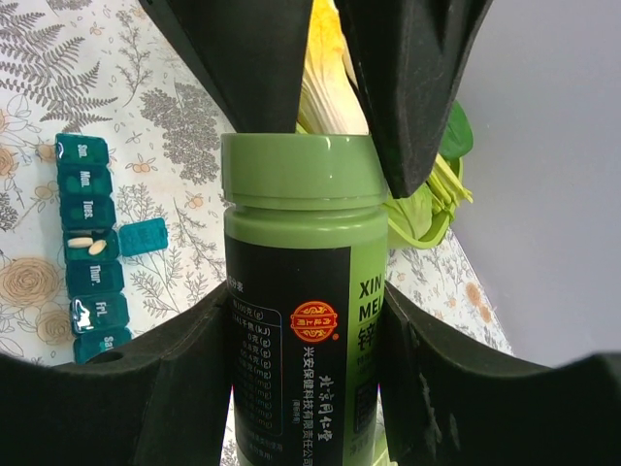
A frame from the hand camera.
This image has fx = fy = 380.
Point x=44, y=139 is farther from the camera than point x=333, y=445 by 8.8 inches.
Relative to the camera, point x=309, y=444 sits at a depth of 4.3 inches.
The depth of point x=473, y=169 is 25.3 inches.
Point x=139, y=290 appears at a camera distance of 13.3 inches.
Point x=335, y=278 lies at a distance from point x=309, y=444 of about 2.0 inches.
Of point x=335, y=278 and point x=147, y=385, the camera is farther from point x=335, y=278.
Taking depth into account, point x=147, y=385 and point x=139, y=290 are 11.9 inches apart.
